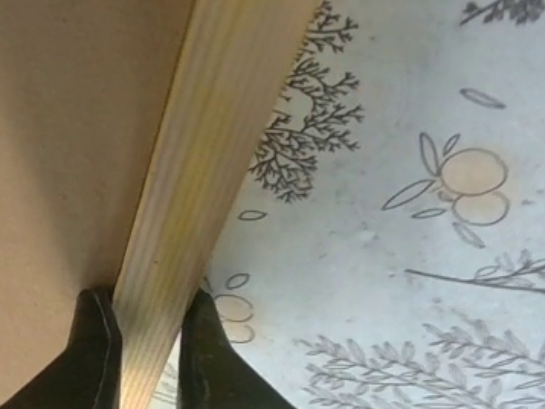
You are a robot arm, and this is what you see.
[INFO] pixel (232, 12) z distance from camera: 3.9 inches
[INFO] pixel (272, 296) depth: 5.8 inches
[INFO] more remote of pixel (67, 177) and pixel (312, 325): Pixel (312, 325)
[INFO] pixel (284, 348) to pixel (327, 150) depth separation: 1.4 inches
[INFO] depth to pixel (240, 255): 5.5 inches
